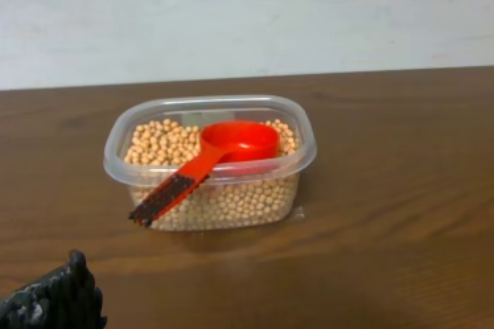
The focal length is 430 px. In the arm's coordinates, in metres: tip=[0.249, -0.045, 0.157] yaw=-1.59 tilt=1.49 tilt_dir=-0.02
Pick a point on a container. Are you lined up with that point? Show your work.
Container: at (245, 197)
Going straight down, the gripper lands: below the image
Gap right in the image: about -0.042 m
Gap up in the image: about 0.196 m
Image right, in the arm's axes = (cos(yaw), sin(yaw)) = (cos(-1.59), sin(-1.59)) = (-0.019, -1.000)
Image up, in the arm's axes = (-sin(yaw), cos(yaw)) = (1.000, -0.019)
Move = gap right * image right + gap up * image up = -0.042 * (-0.019, -1.000) + 0.196 * (1.000, -0.019) = (0.197, 0.038) m
New position = tip + move = (0.249, -0.045) + (0.197, 0.038) = (0.446, -0.007) m
Length of the move = sqrt(0.197^2 + 0.038^2) = 0.201 m
Lined up (within 0.02 m)? 0.201 >= 0.02, so no
